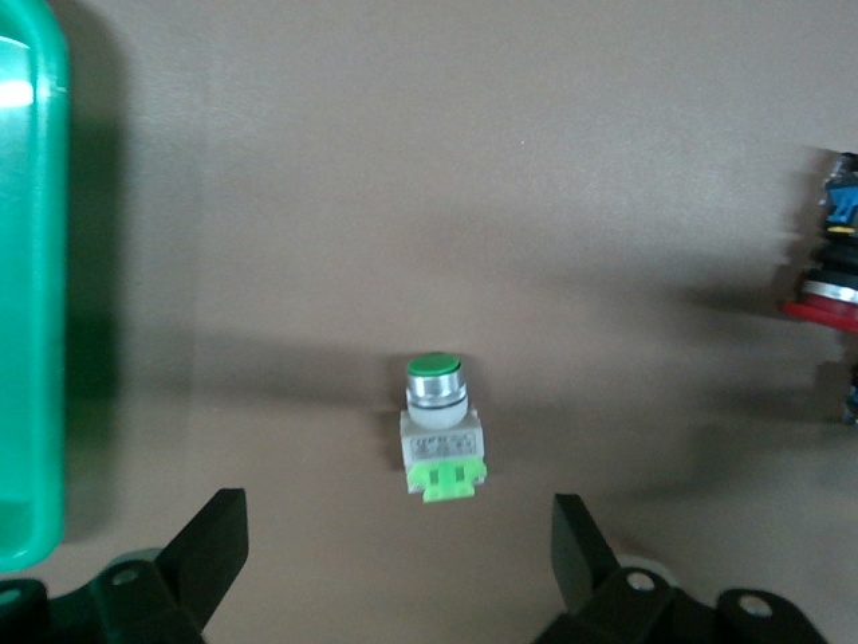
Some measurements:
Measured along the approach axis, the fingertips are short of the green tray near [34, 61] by 1.2 inches.
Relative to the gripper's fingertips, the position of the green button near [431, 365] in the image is higher.
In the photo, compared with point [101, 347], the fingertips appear lower.
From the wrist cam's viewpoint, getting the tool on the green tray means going up.
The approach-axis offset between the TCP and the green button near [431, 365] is 2.9 inches.
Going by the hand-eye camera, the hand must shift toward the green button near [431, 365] up.
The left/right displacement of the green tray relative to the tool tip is 5.1 inches to the left.
